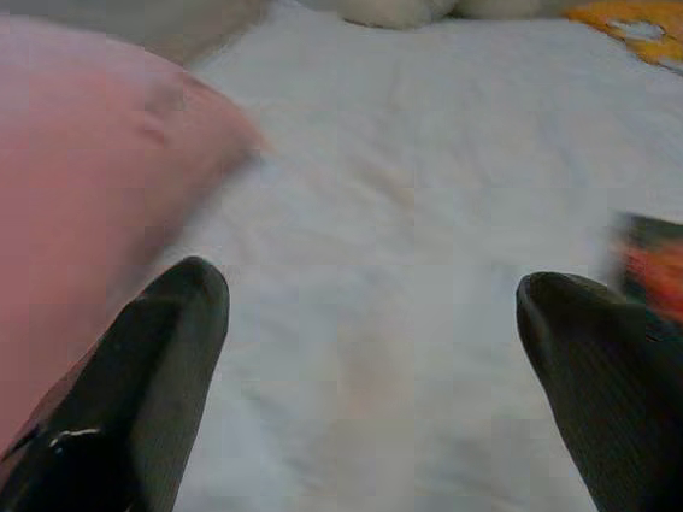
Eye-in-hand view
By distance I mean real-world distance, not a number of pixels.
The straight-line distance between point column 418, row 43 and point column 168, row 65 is 60.2cm.
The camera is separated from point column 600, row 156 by 49.7cm.
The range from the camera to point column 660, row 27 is 99.4cm.
